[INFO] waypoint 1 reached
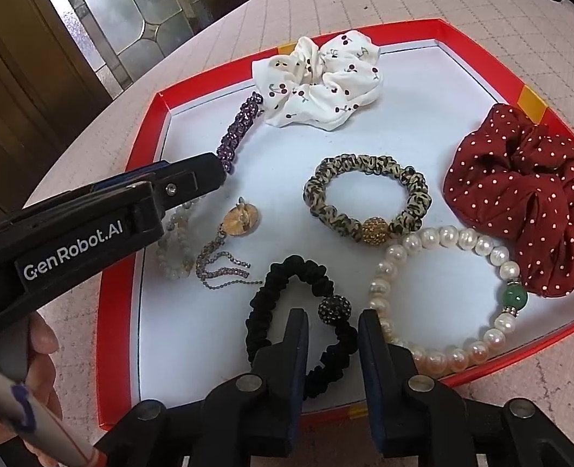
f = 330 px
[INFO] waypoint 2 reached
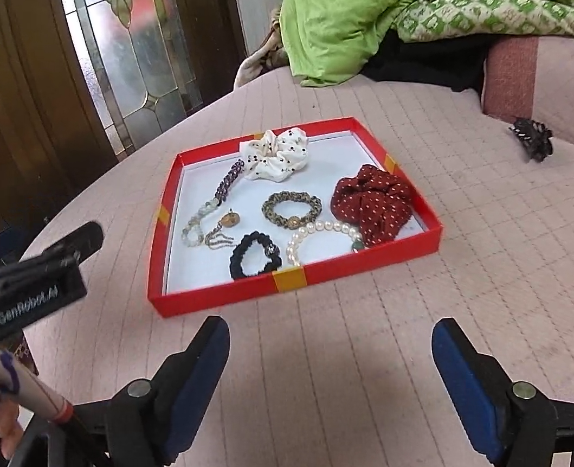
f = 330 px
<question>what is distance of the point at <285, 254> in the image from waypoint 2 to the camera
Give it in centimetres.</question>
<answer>30.9</answer>
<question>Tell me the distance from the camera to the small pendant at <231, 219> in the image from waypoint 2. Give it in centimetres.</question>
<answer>34.7</answer>
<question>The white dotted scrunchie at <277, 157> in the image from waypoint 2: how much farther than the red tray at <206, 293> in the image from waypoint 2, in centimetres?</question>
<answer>13.0</answer>
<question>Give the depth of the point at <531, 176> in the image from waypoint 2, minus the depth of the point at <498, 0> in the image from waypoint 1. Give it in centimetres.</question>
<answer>7.4</answer>
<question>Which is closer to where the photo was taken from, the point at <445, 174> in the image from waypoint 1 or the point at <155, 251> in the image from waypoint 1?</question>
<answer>point at <445, 174> in the image from waypoint 1</answer>
